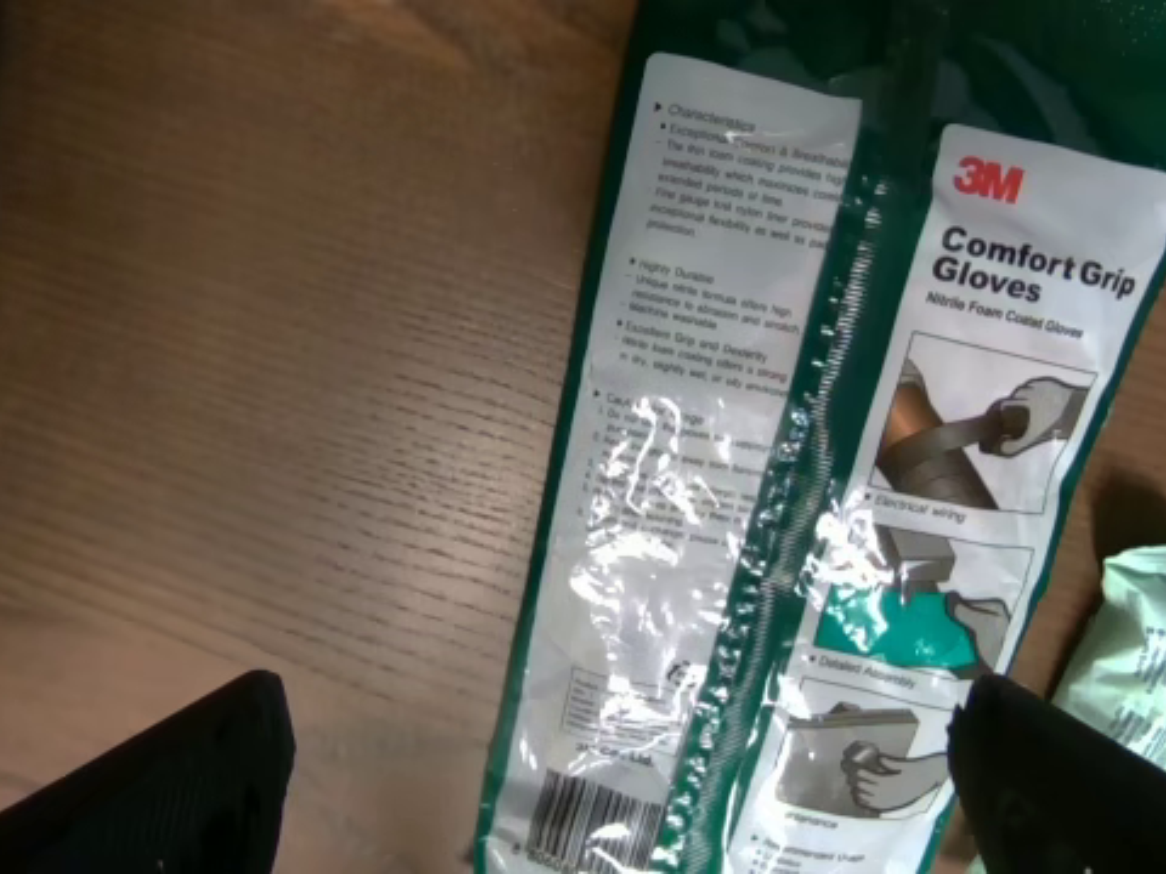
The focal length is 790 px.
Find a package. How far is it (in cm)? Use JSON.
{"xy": [909, 171], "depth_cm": 17.7}
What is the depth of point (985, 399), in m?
0.189
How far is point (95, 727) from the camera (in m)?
0.246
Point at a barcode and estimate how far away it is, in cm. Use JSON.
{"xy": [596, 826], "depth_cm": 22.8}
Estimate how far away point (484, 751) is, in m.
0.242
